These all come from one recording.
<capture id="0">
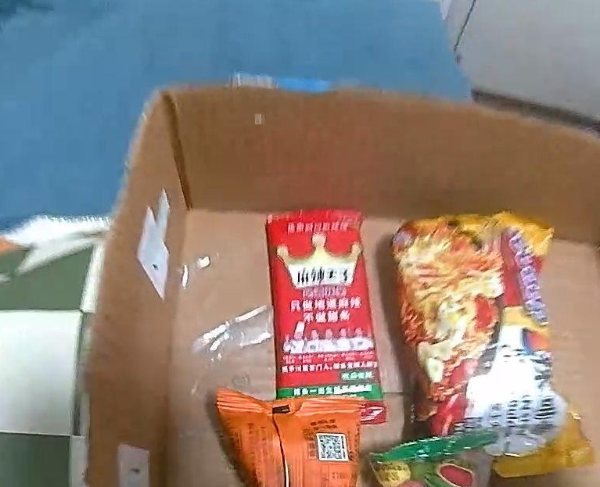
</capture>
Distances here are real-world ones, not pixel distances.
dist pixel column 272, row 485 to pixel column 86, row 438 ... 94 mm
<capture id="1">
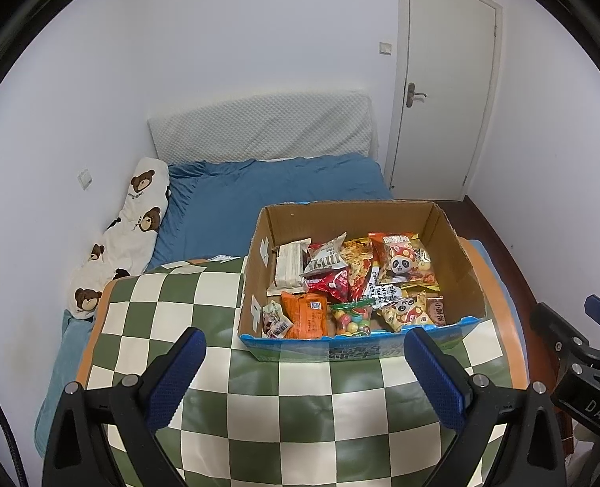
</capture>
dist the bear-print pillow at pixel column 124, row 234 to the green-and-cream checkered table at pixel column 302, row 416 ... 1131 mm
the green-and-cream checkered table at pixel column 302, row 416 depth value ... 273 mm
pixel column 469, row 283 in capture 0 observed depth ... 261 mm
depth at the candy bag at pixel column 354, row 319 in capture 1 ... 338 mm
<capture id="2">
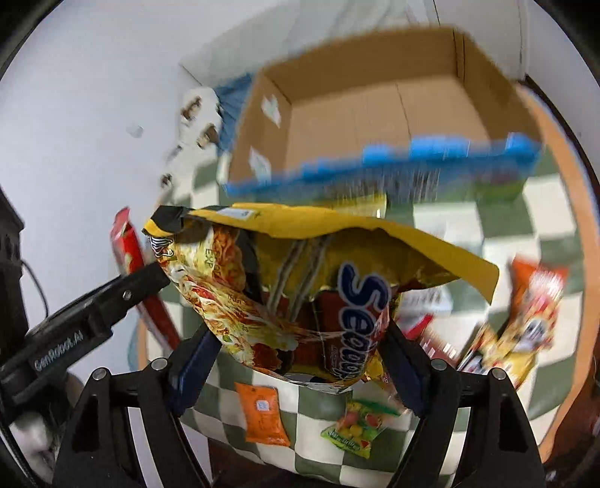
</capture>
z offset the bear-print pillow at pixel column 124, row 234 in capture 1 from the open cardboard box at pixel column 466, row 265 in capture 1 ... 647 mm
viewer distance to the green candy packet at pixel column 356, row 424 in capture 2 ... 208 mm
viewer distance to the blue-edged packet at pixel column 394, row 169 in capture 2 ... 164 mm
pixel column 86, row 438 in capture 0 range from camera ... 138 mm
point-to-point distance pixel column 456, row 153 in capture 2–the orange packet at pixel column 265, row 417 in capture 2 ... 373 mm
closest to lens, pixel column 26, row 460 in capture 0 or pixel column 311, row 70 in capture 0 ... Pixel column 26, row 460 in capture 0
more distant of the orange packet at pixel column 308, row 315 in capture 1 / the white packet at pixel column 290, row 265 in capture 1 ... The white packet
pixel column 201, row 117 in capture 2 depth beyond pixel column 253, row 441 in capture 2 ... 792 mm
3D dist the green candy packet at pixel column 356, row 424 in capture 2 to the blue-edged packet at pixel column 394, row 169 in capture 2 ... 267 mm
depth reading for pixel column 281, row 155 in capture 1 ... 1525 mm
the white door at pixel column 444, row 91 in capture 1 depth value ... 1220 mm
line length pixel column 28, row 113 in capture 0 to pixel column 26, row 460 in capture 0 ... 836 mm
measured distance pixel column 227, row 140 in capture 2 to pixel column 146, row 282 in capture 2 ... 1164 mm
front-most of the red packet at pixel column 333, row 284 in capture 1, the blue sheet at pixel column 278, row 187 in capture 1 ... The red packet
